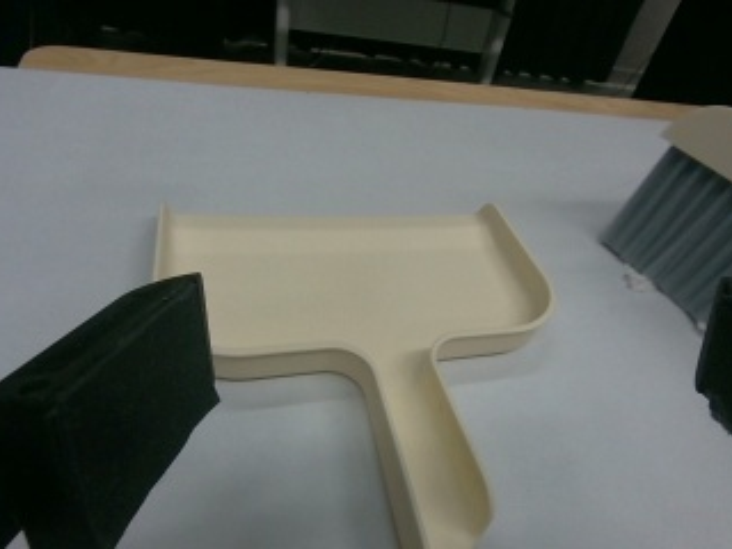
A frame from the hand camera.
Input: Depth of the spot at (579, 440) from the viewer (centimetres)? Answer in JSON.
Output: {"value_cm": 19.1}
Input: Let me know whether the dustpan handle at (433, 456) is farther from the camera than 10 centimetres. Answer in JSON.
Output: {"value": true}
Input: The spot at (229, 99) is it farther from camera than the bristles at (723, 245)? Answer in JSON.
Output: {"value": true}
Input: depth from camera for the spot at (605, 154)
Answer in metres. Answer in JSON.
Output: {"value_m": 0.401}
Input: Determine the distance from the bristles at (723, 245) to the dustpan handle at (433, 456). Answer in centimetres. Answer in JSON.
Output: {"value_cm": 19.4}
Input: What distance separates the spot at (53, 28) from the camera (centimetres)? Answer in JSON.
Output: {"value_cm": 125.4}
